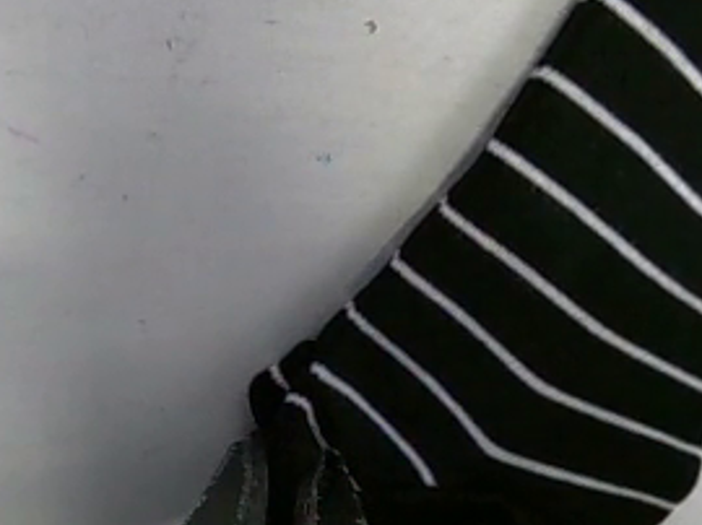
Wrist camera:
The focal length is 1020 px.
What depth would a depth sensor at the camera report for the surface at (217, 248) in mm? A rough figure will do. Leave out the unit.

132

What depth would a depth sensor at the camera report for the surface at (165, 521) in mm? A rough figure will do. Leave out the unit.

149

What depth would a depth sensor at the camera report for the surface at (245, 206) in mm? A rough figure will do. Leave out the unit.

131

What depth would a depth sensor at the camera report for the surface at (542, 268) in mm? A rough figure will do. Leave out the unit.

155

